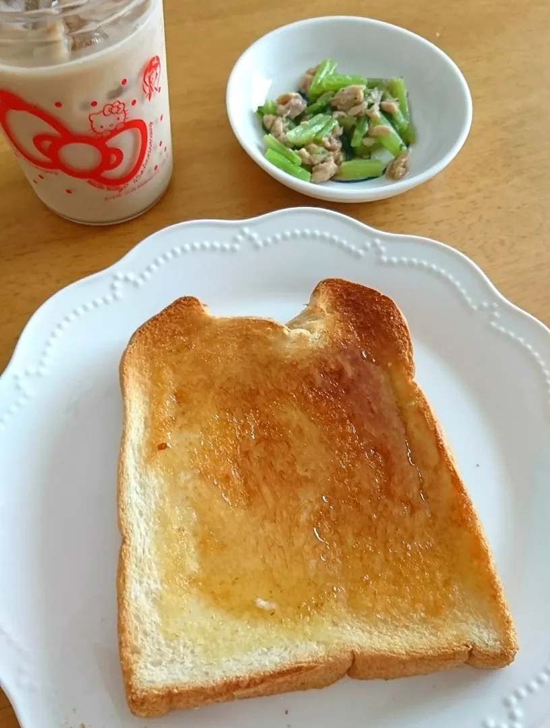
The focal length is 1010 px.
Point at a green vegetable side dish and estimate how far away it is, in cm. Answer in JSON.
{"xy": [339, 127], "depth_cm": 40.3}
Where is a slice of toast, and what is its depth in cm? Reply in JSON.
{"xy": [292, 509], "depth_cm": 32.6}
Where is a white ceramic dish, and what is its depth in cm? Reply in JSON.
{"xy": [364, 60], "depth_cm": 42.6}
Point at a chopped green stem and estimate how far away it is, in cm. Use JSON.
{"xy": [404, 108], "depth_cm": 41.0}
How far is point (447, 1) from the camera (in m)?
0.454
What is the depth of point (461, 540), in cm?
32.3
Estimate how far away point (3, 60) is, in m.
0.315
